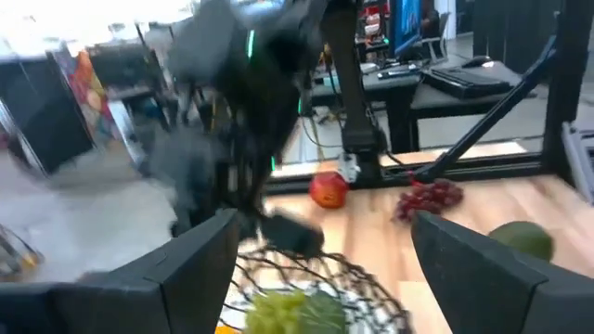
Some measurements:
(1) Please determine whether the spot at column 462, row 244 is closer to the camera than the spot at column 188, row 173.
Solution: Yes.
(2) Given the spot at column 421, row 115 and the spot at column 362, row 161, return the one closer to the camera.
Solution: The spot at column 362, row 161.
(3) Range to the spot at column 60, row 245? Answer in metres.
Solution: 2.641 metres.
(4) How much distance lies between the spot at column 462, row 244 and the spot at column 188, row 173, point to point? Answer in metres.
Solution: 0.174 metres.
